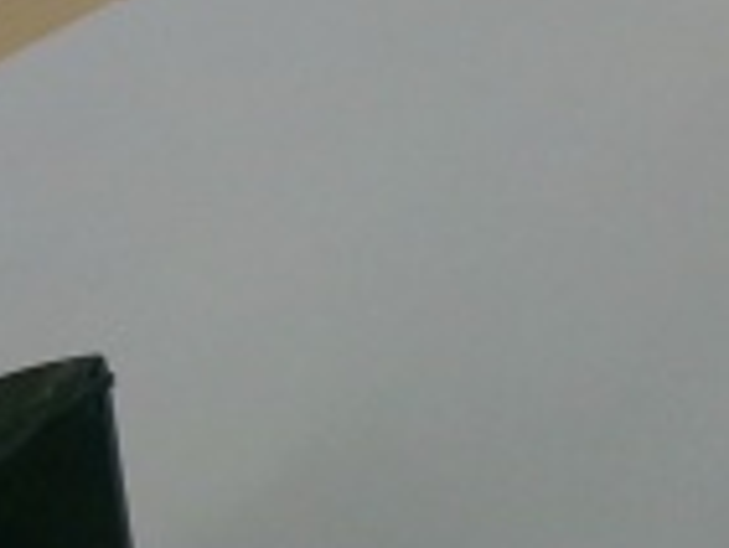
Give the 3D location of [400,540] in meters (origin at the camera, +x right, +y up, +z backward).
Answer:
(0.008, -0.054, -0.228)

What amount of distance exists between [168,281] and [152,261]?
1.1 centimetres

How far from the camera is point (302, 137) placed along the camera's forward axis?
339mm

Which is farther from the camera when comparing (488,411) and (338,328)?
(338,328)

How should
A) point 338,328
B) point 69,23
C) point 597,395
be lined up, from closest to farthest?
point 597,395, point 338,328, point 69,23

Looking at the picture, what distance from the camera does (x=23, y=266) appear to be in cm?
31.6

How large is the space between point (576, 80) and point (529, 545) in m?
0.165

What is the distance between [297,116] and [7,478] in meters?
0.272

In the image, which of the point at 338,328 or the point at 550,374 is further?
the point at 338,328

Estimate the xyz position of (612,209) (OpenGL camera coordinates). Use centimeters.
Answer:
(6.6, 1.7, -29.0)

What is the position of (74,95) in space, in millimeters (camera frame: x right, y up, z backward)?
(-88, 56, -377)

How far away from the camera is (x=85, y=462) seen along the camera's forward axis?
91 millimetres

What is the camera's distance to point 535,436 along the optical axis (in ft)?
0.786

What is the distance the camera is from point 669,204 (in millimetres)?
287

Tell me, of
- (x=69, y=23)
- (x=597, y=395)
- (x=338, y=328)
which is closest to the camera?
(x=597, y=395)

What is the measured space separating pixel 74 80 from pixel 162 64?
0.028 meters

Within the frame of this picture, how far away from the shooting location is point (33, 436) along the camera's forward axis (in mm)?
85

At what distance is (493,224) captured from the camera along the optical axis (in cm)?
29.4

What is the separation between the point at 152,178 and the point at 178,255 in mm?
38

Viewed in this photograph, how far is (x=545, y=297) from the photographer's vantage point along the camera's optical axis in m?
0.270

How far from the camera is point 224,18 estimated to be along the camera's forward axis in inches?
15.74

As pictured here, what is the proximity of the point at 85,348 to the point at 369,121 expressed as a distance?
10.7cm

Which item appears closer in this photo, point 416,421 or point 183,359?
point 416,421
